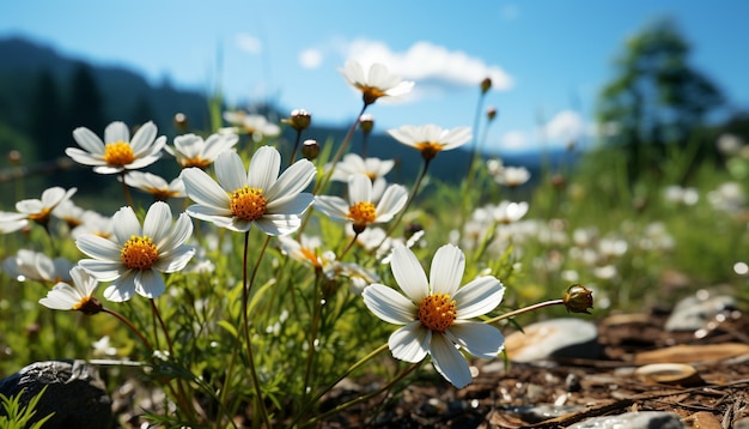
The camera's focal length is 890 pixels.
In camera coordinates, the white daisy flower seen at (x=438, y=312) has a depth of 13 in.
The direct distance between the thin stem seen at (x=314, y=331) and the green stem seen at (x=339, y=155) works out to 3 in.
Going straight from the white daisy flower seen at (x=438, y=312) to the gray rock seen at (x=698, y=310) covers 15 in.
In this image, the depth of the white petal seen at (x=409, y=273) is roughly 13 in.
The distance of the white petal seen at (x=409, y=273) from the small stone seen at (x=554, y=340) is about 9 in.
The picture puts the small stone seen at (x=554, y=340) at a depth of 21 in.
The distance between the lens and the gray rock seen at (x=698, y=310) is 25 in.
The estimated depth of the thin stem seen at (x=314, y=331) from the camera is 14 in.
